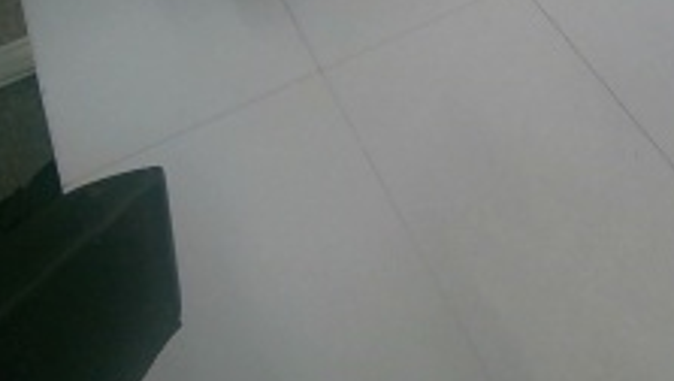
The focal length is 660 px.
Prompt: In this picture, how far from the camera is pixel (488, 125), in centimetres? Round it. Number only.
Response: 24

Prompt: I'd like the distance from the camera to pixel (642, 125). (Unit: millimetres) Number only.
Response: 225

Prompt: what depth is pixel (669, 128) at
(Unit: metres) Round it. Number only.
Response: 0.22

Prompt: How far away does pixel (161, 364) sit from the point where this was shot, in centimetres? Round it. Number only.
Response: 23

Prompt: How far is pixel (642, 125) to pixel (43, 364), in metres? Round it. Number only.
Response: 0.21

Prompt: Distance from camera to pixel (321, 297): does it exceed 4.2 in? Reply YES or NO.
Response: YES.

